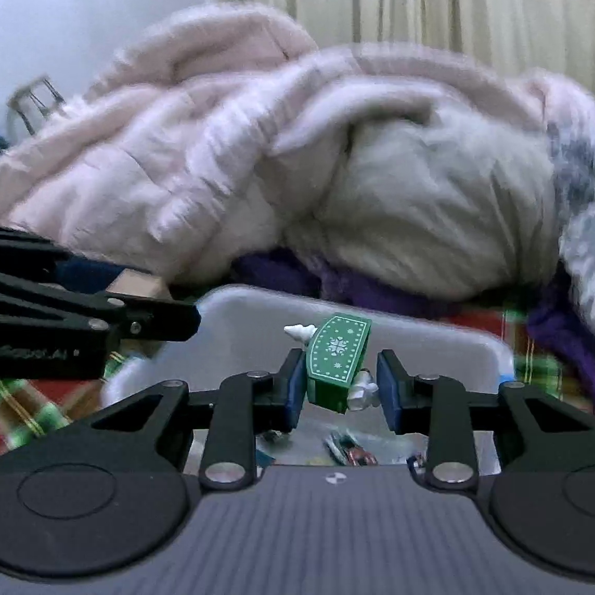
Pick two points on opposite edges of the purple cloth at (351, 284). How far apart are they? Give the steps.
Real size ≈ 34.8 cm
Edges: (235, 260), (458, 307)
Size in pixels = √((458 − 235)² + (307 − 260)²) = 228 px
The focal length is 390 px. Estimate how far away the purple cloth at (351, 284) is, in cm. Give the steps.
Distance from the camera = focal length × real size ÷ size in pixels = 390 × 34.8 ÷ 228 = 59.5 cm
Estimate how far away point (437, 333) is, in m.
0.312
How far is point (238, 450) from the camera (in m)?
0.063
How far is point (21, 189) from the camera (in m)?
0.452
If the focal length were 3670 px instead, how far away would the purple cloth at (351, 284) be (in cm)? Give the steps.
Distance from the camera = focal length × real size ÷ size in pixels = 3670 × 34.8 ÷ 228 = 560.2 cm
